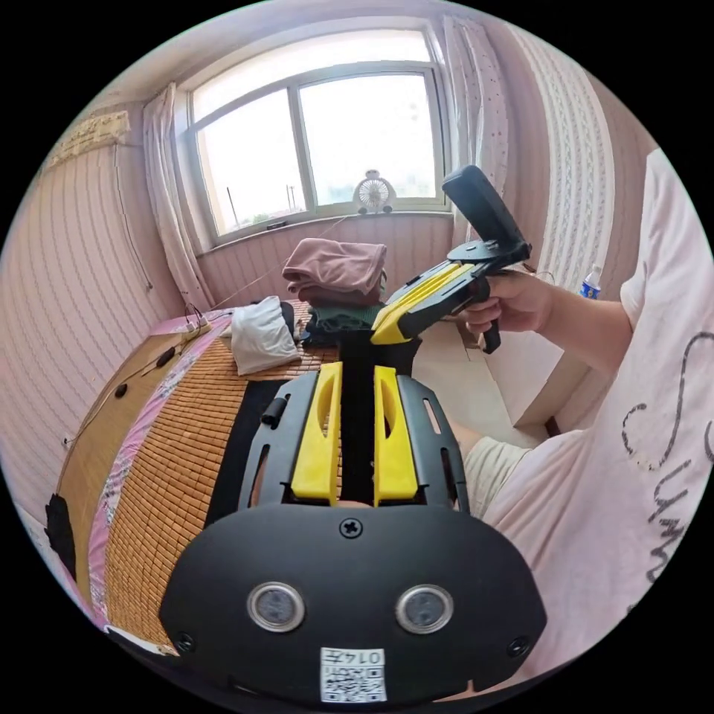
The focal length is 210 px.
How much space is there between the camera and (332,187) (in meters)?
1.246

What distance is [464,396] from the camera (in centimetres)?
117.4

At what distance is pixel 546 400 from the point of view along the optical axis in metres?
0.765

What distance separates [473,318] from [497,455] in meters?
0.265

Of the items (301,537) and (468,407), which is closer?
(301,537)

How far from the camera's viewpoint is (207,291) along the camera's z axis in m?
1.628

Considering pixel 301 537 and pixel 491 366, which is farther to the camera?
pixel 491 366

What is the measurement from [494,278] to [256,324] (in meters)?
0.770

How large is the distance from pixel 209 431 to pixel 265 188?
5.983 feet

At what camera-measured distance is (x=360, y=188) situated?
1.109 m

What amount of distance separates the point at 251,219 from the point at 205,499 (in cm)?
202.3

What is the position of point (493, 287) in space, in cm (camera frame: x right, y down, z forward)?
(11.5, -6.6, 15.2)

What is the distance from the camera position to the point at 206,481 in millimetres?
427

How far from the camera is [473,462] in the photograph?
1.040 feet

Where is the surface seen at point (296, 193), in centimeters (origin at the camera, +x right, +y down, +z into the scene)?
(-50.4, -134.9, 129.0)

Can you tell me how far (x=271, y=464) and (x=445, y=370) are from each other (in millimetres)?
1412

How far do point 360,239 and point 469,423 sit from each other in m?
1.385

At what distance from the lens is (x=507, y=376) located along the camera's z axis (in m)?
1.052

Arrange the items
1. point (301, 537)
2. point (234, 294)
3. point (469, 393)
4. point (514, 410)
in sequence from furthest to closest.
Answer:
point (234, 294) → point (469, 393) → point (514, 410) → point (301, 537)

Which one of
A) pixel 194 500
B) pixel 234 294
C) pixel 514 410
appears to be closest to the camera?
pixel 194 500

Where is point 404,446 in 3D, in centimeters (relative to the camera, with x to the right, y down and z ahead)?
(1.7, 3.1, 7.5)

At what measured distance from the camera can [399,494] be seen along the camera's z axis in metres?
0.060
